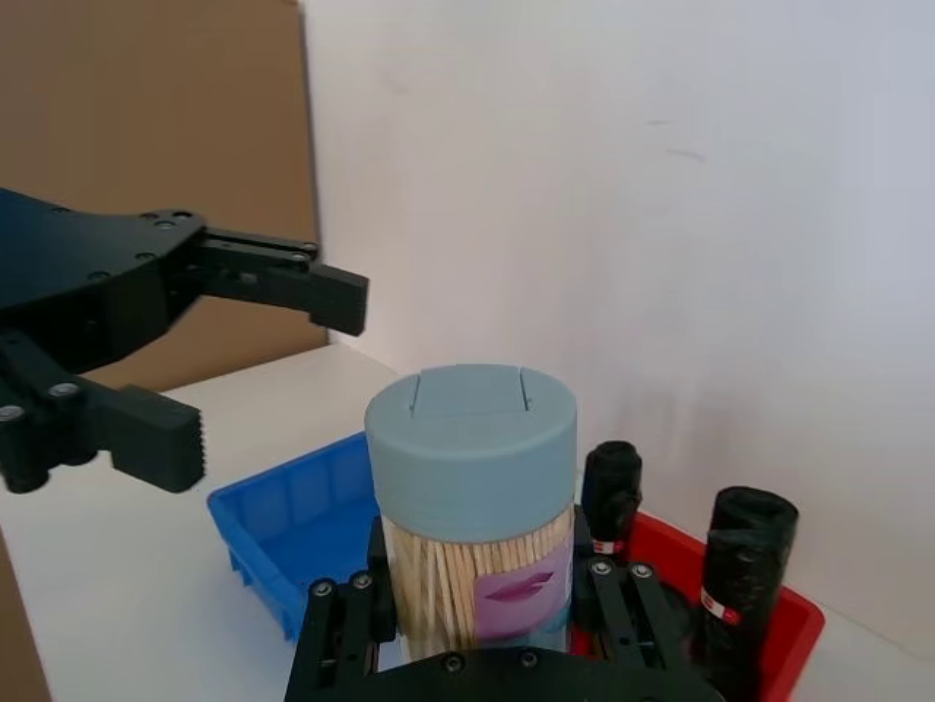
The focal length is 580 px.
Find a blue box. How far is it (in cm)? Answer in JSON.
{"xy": [294, 522], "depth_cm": 54.6}
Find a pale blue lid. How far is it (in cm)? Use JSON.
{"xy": [472, 442], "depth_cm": 11.0}
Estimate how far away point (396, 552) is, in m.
0.124
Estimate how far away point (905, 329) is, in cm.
39.4
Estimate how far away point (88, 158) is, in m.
0.663
